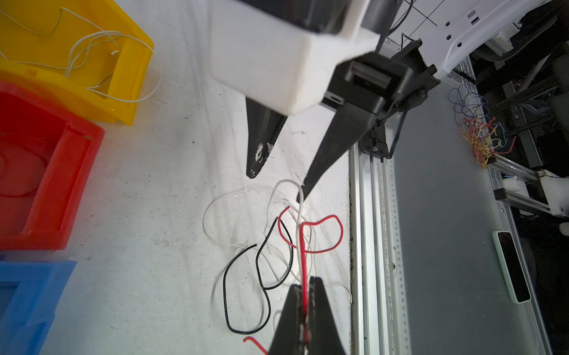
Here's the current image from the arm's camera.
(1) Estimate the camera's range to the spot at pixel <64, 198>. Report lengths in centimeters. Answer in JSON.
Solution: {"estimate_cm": 18.2}
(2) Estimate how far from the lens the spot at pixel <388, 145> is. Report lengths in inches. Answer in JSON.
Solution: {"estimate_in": 17.5}
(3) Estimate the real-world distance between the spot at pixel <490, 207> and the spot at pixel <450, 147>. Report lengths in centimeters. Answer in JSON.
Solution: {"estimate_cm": 19.8}
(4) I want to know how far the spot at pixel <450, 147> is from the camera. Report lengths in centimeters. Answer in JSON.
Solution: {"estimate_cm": 56.4}
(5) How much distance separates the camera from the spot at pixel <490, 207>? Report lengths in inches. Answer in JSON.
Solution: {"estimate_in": 22.3}
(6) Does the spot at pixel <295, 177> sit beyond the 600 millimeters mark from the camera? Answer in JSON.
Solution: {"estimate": false}
